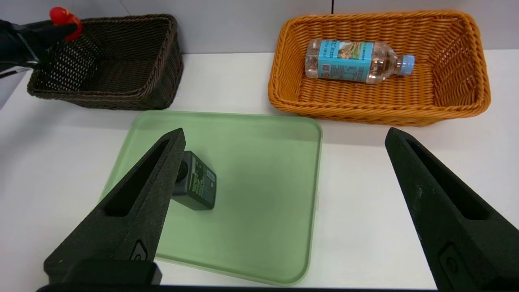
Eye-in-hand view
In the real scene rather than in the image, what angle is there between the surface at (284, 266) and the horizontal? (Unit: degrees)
about 1°

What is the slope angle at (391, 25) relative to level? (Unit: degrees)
about 73°

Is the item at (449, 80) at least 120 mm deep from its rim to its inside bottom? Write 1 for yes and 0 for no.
0

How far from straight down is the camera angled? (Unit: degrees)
about 29°

